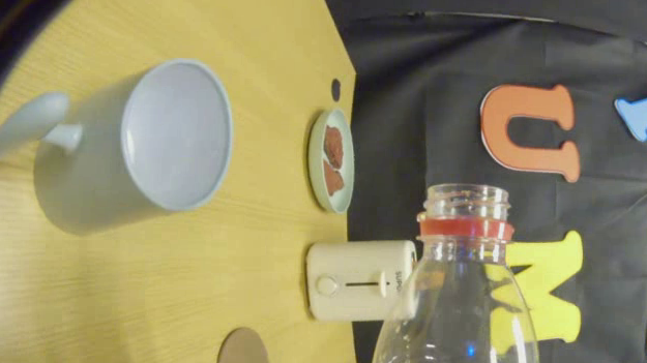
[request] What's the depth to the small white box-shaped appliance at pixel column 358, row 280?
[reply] I'd say 42.1 cm.
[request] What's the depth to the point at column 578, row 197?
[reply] I'd say 70.1 cm.
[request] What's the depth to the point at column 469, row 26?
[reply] I'd say 86.4 cm.
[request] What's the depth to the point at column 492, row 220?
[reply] I'd say 9.5 cm.
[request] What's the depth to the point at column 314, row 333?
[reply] I'd say 43.9 cm.
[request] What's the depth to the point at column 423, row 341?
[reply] I'd say 8.5 cm.
